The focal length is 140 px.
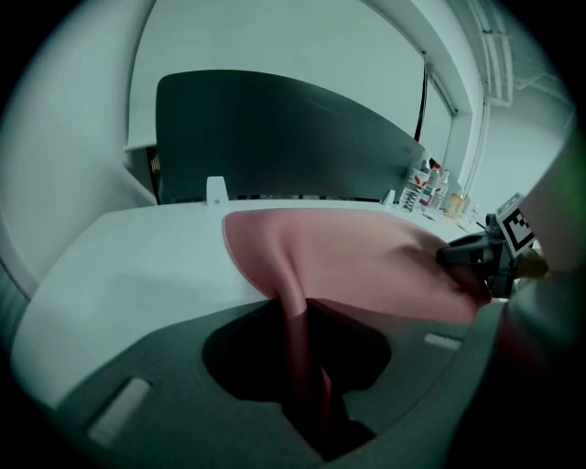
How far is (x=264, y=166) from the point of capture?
26.1 centimetres

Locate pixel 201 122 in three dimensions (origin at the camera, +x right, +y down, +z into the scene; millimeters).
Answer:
(-155, -191, 177)

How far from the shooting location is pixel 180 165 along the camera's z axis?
204 mm

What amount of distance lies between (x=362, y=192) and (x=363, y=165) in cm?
8.5

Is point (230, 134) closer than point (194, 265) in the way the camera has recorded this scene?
No

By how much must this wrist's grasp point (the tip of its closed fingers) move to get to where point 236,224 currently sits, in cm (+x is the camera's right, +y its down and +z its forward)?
(-8.4, -6.4, 7.4)

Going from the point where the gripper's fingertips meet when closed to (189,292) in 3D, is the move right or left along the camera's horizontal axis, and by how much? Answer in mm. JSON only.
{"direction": "left", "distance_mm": 107}

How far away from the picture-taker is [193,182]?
232 millimetres

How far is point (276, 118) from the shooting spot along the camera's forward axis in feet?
0.70

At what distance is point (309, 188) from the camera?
12.69 inches

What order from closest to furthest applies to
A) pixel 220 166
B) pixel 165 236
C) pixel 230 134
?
pixel 165 236 < pixel 230 134 < pixel 220 166

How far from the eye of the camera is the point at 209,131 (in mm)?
191

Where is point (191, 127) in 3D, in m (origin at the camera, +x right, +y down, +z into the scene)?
(-0.174, -0.183, 0.176)

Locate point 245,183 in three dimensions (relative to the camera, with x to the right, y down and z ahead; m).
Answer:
(-0.095, -0.101, 0.270)

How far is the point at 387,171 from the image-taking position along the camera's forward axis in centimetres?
36.3

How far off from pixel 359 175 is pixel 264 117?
27.6cm

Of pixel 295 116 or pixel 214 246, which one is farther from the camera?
pixel 295 116

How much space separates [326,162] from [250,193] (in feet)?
0.61

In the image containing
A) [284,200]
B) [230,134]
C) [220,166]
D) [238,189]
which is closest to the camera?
[230,134]

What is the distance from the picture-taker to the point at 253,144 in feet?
0.75

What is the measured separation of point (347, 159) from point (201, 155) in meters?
0.32

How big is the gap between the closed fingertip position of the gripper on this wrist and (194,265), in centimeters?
12.1

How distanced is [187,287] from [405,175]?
0.64 metres

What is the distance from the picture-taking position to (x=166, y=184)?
8.32 inches

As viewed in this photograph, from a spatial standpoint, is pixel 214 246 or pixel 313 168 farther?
pixel 313 168

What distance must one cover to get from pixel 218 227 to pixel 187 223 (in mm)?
58
